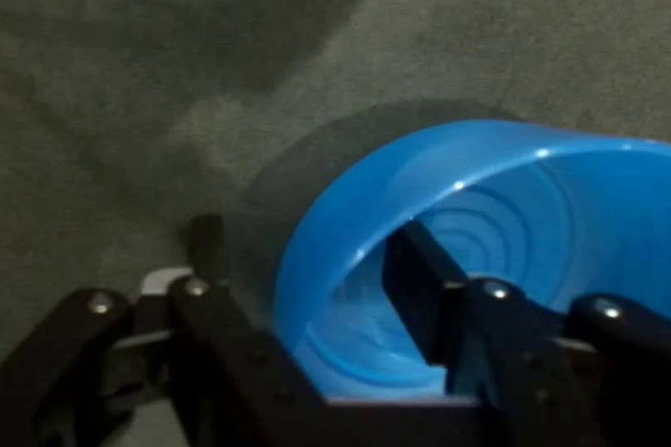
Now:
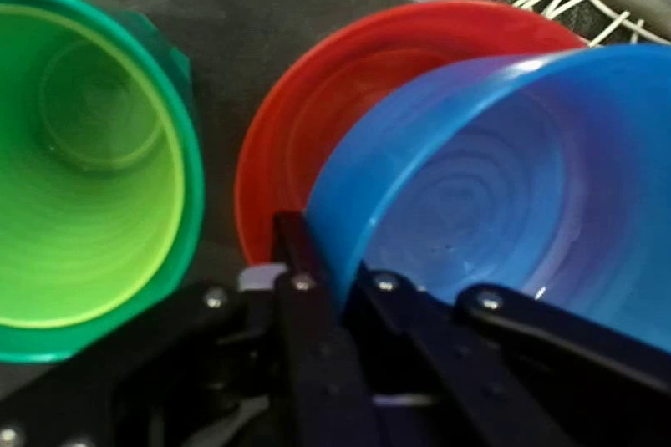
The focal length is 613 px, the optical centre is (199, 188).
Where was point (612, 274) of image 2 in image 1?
out of view
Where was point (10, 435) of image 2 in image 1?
on the gripper
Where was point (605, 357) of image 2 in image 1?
on the gripper
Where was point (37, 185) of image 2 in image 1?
out of view
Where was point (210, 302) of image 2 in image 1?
on the gripper
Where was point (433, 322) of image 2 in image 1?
on the gripper
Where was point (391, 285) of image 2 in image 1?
on the gripper
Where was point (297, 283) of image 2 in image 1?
on the gripper
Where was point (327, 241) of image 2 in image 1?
on the gripper
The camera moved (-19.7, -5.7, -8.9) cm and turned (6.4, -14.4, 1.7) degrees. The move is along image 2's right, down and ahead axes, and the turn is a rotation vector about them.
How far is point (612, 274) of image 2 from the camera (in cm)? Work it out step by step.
In image 1: out of view, so can't triangulate
Depth ≈ 19.5 cm
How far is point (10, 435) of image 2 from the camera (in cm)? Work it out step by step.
In image 1: it moves with the camera, so can't triangulate
Depth ≈ 8.4 cm
